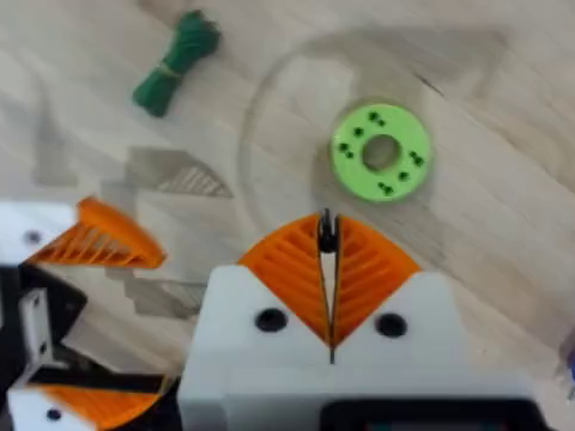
Measured from the camera, the closer of the spot at pixel <174, 346> and the spot at pixel <313, 28> is the spot at pixel <313, 28>.
The estimated distance from the spot at pixel <518, 196> to the spot at pixel <313, 28> is 25 cm.
Measured in 3D, the distance from the spot at pixel <199, 167> to the spot at pixel <468, 70> is 26 cm.
In the real scene, the spot at pixel <174, 346> and the spot at pixel <159, 384> are separated by 19 cm, point to point.
Of the pair the spot at pixel <159, 384> and the spot at pixel <199, 167>, the one farther out is the spot at pixel <199, 167>.
